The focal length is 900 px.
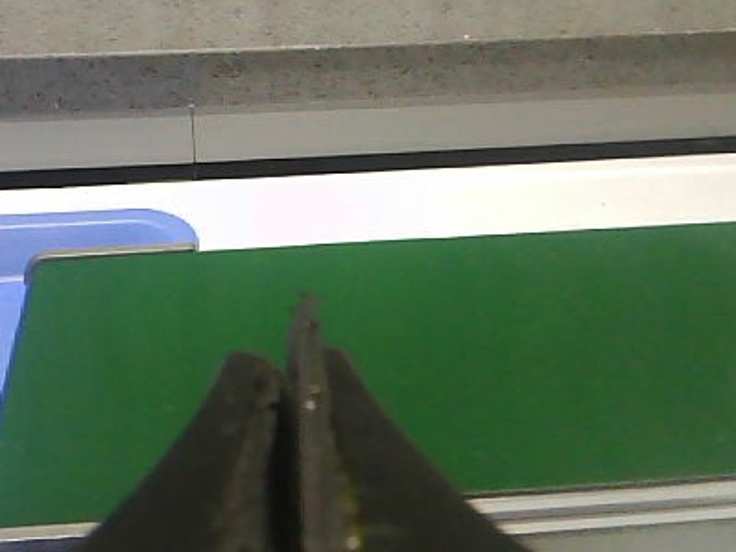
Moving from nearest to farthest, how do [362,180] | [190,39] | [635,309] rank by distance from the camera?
[635,309]
[190,39]
[362,180]

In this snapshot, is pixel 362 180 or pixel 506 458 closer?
pixel 506 458

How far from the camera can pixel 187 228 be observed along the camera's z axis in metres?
0.508

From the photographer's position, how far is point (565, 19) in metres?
0.601

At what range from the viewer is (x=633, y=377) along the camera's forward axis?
0.378 m

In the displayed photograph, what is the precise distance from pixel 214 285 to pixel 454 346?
0.364 feet

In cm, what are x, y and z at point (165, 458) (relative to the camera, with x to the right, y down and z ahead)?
(-1.9, 1.7, 8.5)

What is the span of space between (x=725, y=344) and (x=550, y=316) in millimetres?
70

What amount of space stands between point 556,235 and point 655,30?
0.214 m

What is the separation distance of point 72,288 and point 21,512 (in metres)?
0.119

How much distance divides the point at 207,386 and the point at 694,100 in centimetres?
42.5

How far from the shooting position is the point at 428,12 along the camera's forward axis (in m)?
0.609

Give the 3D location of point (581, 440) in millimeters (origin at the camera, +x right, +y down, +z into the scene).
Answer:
(78, 60, 351)

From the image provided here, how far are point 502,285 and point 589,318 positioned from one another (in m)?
0.040

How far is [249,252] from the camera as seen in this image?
1.416 ft

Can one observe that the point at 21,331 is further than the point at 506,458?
Yes

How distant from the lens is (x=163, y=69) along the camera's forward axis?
551 millimetres

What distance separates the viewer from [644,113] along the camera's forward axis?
0.630m

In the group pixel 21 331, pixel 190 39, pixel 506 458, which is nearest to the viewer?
pixel 506 458

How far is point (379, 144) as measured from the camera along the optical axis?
2.029ft

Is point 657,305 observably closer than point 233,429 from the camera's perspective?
No

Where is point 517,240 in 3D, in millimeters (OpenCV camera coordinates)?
(72, -17, 447)

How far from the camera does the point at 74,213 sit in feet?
1.693
